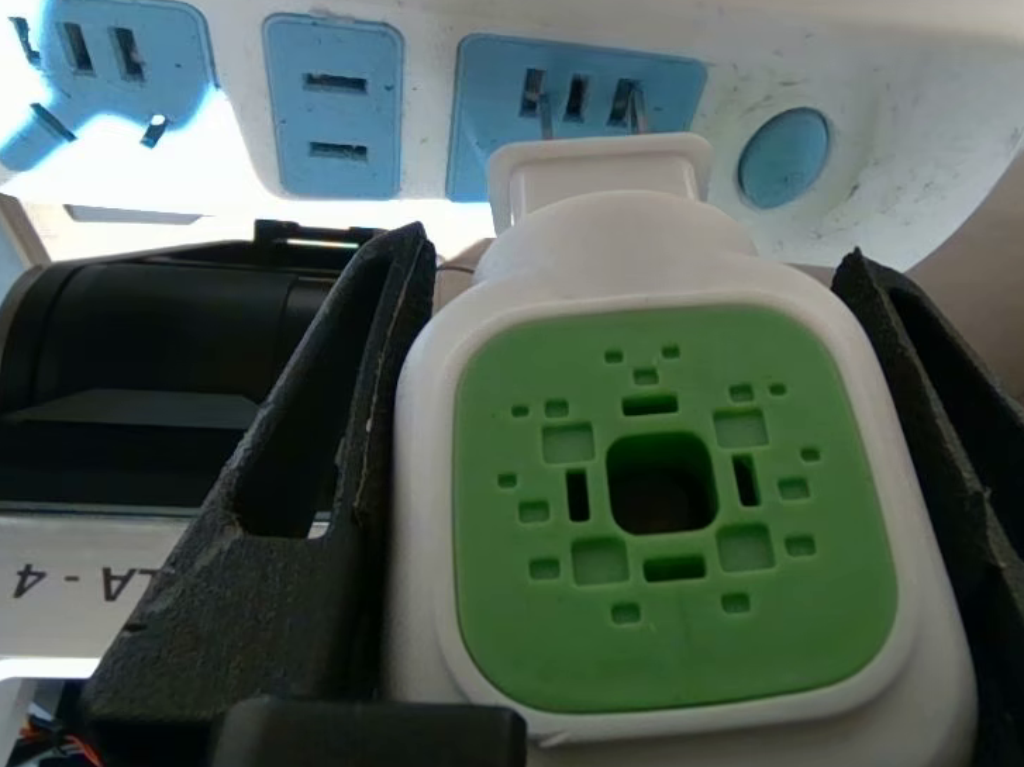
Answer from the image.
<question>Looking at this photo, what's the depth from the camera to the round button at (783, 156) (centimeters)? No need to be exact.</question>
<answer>about 18 centimeters</answer>
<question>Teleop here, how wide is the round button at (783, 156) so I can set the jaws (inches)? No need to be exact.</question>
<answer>about 1 inch</answer>
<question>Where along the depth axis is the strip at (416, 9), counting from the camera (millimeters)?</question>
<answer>about 153 millimeters</answer>
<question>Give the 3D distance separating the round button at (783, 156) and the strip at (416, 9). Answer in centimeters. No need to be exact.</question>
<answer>about 8 centimeters</answer>
